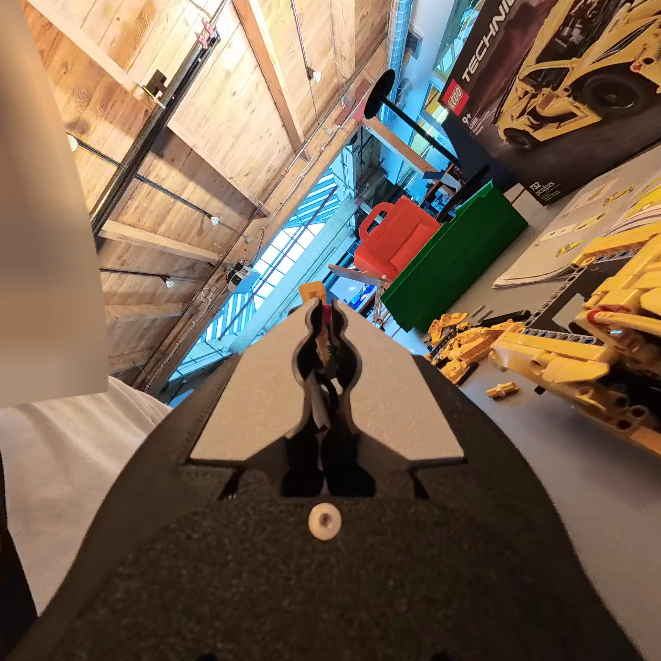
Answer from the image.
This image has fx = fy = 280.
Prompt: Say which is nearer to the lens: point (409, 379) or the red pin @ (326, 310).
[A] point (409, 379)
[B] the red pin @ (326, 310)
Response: [A]

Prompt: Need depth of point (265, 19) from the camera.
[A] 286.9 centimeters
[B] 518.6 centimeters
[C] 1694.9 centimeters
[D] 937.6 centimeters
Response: [A]

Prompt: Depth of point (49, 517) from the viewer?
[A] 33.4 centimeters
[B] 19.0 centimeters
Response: [B]

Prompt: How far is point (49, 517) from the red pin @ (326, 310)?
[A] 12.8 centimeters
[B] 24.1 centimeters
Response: [B]

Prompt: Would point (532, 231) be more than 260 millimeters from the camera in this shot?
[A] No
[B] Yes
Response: [B]

